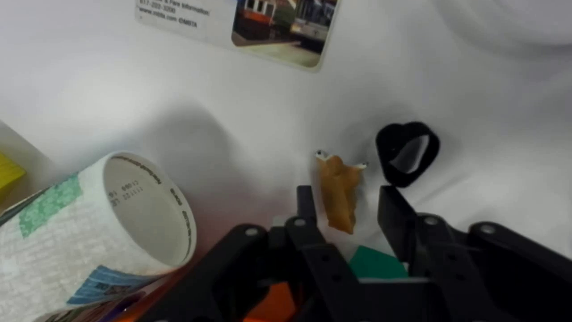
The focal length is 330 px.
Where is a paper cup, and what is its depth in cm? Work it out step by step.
Location: (89, 227)
Opposite edges: (56, 184), (112, 300)
Size in pixels = √((112 - 56)² + (300 - 184)²) = 129 px
Physical size ≈ 5.4 cm
Distance from the camera = focal length · physical size / size in pixels = 330 · 5.4 / 129 = 13.8 cm
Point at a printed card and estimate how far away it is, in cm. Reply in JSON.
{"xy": [286, 26], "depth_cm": 14.7}
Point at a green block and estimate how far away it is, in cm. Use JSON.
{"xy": [377, 263], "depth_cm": 18.8}
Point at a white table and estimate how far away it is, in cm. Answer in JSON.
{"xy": [250, 112], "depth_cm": 16.4}
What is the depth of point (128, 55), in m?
0.154
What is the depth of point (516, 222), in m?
0.186
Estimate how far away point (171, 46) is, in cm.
15.2
